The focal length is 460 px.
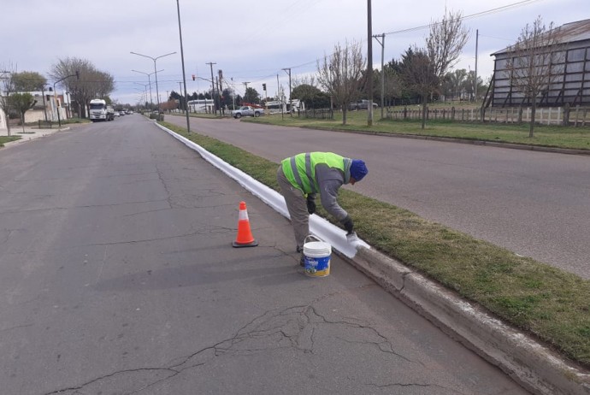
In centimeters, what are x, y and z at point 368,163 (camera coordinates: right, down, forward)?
(211, -96, 1308)

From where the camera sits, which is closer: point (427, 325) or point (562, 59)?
point (427, 325)

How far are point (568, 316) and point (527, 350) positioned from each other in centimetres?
58

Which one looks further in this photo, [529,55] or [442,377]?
[529,55]

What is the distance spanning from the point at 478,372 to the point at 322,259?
200cm

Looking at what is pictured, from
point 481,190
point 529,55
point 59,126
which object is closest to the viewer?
point 481,190

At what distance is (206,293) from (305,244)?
1115mm

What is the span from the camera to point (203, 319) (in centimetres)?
394

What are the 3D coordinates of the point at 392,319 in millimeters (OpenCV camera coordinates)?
(830, 1033, 3895)

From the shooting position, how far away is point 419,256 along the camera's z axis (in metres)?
4.82

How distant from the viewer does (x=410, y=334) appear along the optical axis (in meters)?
3.63

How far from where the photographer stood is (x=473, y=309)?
3.64 metres

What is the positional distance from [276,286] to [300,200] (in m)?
1.06

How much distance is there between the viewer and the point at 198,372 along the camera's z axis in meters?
3.16

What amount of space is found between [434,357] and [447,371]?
18 centimetres

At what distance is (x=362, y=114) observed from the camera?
51812mm

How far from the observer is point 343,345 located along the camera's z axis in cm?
348

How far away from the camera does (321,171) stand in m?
4.75

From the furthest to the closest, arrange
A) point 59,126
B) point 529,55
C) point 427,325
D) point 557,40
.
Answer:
point 59,126, point 557,40, point 529,55, point 427,325

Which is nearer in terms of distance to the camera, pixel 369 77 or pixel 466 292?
pixel 466 292

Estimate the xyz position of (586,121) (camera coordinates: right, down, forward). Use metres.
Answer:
(14.00, -3.64, 22.09)

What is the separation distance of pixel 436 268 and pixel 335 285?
3.27 feet

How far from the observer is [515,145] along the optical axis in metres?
15.8
